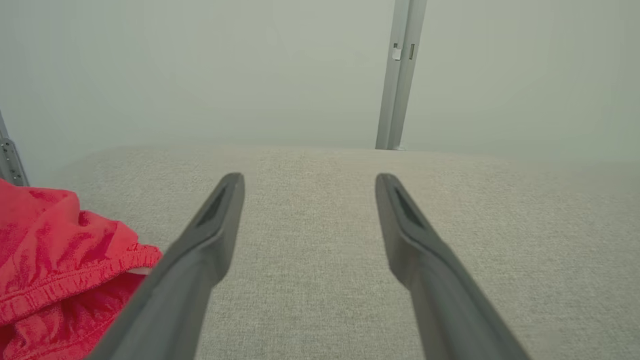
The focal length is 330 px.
Question: Compute the depth of the surface at 51,207 in camera coordinates. Report lengths in cm. Leave out the unit.
Answer: 25.8

Question: Guess how far the surface at 369,71 is from the lens. Report lengths in cm. Leave out the unit.
Answer: 78.9

Question: So how much further back is the surface at 12,51 than the surface at 243,246, then? Report lengths in cm. Leave out the unit.
Answer: 40.9

Question: If you stretched a string from the surface at 51,207 straight to the surface at 369,71, how long would it be? Report lengths in cm. Leave out the unit.
Answer: 69.2

Question: I want to know how far the surface at 309,252 is from the camera. Report lengths in cm. Leave out the unit.
Answer: 31.0

Question: How far from the camera would you say the surface at 41,65 is? Report lengths in cm. Leave out the unit.
Answer: 73.8

Question: At what distance from the camera does the surface at 114,344 appear? Report lengths in cm. Leave out the unit.
Answer: 5.5

Question: Next, the distance between the surface at 41,65 and the surface at 114,344. Report lengths in cm. Leave out the unit.
Answer: 98.9

